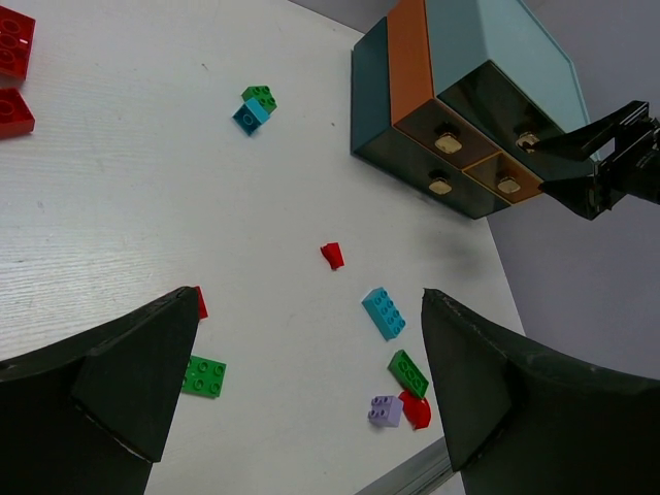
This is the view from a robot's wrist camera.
Prompt: An arrow drawn on the photo from the red block at column 17, row 26 to the lavender brick at column 386, row 411 points which way horizontally, right or left?
Response: right

Prompt: First claim: the red lego at column 331, row 250 is not nearer the camera than the red block at column 17, row 26. Second claim: the red block at column 17, row 26 is not nearer the camera than the red lego at column 331, row 250. Which is accurate, the second claim or the first claim?
Response: the first claim

Prompt: If something is placed just right of the red block at column 17, row 26 in the picture, is it on the side of the red block at column 17, row 26 that faces the lavender brick at column 386, row 411?
Response: yes

